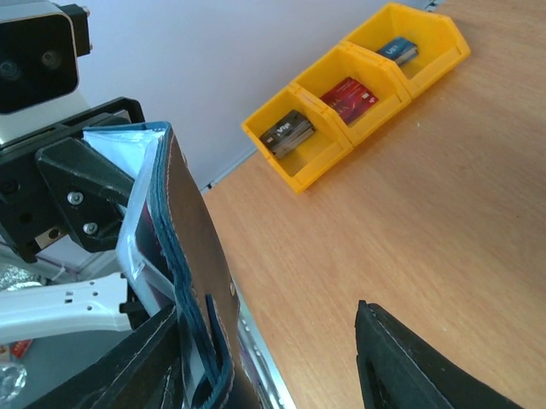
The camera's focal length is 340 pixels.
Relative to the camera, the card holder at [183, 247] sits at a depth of 8.8 cm.
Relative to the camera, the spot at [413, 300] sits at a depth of 41.3 cm.
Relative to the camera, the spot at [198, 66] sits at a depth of 60.5 cm.
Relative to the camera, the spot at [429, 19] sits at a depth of 55.1 cm.
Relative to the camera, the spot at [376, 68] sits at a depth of 54.5 cm.
